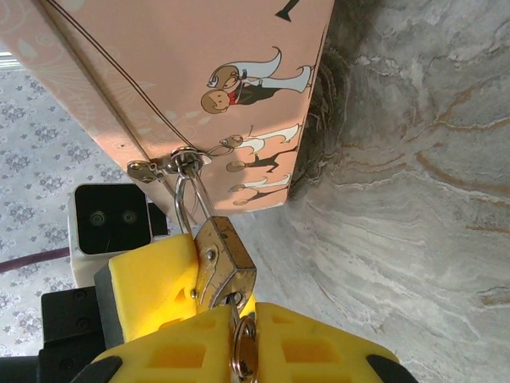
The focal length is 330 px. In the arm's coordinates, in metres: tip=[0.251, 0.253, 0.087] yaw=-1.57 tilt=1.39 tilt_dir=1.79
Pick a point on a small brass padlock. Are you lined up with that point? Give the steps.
Small brass padlock: pixel (227, 270)
Spot straight below the gripper: (464, 278)
Offset right in the image ≈ -0.015 m
Offset up in the image ≈ 0.005 m
Image right, in the arm's axes = (cos(yaw), sin(yaw)) = (cos(-1.57), sin(-1.57)) = (0.001, -1.000)
Image up, in the arm's axes = (-sin(yaw), cos(yaw)) = (1.000, 0.001)
Move = offset right × image right + offset up × image up = -0.015 × (0.001, -1.000) + 0.005 × (1.000, 0.001) = (0.005, 0.015) m
Goal = tip + move = (0.251, 0.253) + (0.005, 0.015) = (0.256, 0.268) m
Length of the move = √(0.005² + 0.015²) = 0.016 m
Lined up (within 0.02 m)? 0.016 < 0.02, so yes
